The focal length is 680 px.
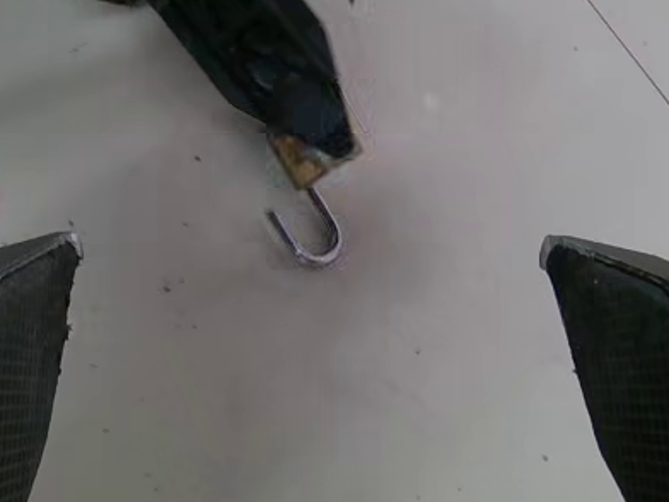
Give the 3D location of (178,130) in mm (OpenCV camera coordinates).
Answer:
(-47, -36, 197)

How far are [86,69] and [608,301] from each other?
0.162 meters

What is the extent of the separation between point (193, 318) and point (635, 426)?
0.386 feet

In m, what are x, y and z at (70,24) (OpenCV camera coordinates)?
(-0.081, -0.069, 0.195)

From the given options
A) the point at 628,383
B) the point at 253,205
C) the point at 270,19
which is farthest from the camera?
the point at 253,205

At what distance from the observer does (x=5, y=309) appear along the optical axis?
72mm

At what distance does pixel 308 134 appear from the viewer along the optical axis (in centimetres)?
17.3

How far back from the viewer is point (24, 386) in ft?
0.253

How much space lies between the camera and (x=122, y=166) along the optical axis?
188 mm

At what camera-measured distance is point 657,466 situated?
0.080m

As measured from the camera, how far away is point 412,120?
22.8cm

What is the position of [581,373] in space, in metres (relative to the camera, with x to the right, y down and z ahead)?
(0.034, 0.017, 0.099)

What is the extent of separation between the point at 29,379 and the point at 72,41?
14.6 cm

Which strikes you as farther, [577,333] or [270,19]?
[270,19]

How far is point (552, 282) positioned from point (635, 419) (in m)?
0.028

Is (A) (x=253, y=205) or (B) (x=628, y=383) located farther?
(A) (x=253, y=205)

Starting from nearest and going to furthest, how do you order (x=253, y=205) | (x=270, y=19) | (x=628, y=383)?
(x=628, y=383) → (x=270, y=19) → (x=253, y=205)

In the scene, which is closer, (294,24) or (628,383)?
(628,383)

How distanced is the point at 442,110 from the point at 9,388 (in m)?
0.190

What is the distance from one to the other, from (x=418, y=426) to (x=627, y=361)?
0.102 meters

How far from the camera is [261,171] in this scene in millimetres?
202

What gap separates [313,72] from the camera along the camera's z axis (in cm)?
16.3

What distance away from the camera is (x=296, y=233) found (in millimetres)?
198
